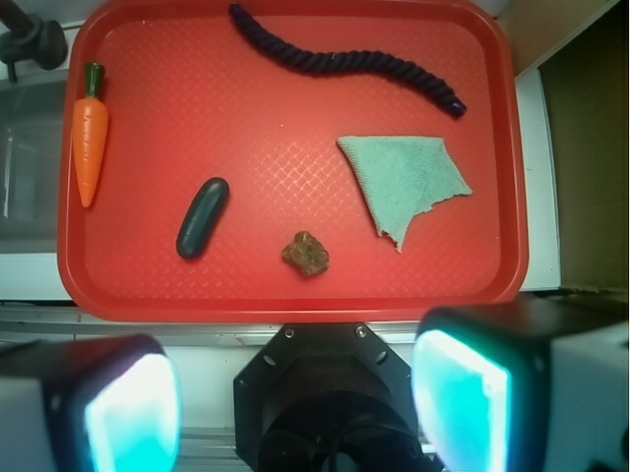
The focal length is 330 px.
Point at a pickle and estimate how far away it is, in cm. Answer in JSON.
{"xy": [203, 217], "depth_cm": 26.7}
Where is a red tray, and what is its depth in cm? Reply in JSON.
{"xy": [295, 294], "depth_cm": 28.3}
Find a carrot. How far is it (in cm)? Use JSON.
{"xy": [91, 135], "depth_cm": 26.6}
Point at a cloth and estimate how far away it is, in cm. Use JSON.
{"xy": [406, 182], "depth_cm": 28.7}
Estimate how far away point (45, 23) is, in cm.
26.8
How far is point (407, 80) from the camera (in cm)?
29.7
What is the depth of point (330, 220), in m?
0.29
